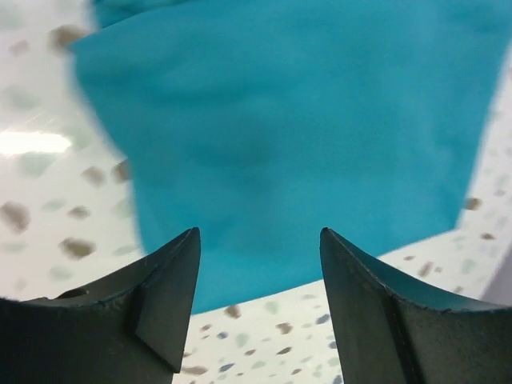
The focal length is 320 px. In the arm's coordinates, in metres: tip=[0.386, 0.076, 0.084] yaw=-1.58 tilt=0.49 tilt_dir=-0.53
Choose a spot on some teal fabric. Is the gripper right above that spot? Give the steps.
Teal fabric: at (270, 122)
Where the gripper would land: (232, 177)
Offset right in the picture ≈ 0.027 m
Offset up in the picture ≈ 0.036 m
Picture right, in the arm's axes = (cos(yaw), sin(yaw)) = (cos(-1.58), sin(-1.58)) = (-0.009, -1.000)
Picture up, in the arm's axes = (-sin(yaw), cos(yaw)) = (1.000, -0.009)
Move = offset right × picture right + offset up × picture up = 0.027 × (-0.009, -1.000) + 0.036 × (1.000, -0.009) = (0.036, -0.027) m
New position = tip + move = (0.386, 0.076) + (0.036, -0.027) = (0.422, 0.049) m
Length of the move = √(0.036² + (-0.027)²) = 0.045 m
Lined up (within 0.02 m)? 0.045 ≥ 0.02, so no
